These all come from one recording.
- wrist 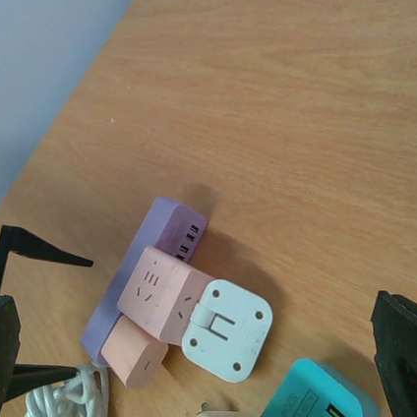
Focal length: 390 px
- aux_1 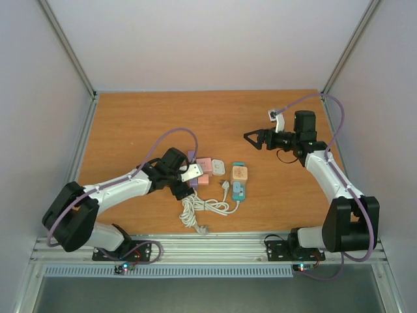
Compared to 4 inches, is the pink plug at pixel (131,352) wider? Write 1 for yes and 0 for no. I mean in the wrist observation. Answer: 0
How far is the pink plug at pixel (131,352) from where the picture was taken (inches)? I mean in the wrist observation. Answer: 12.1
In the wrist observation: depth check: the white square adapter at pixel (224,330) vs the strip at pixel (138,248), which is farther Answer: strip
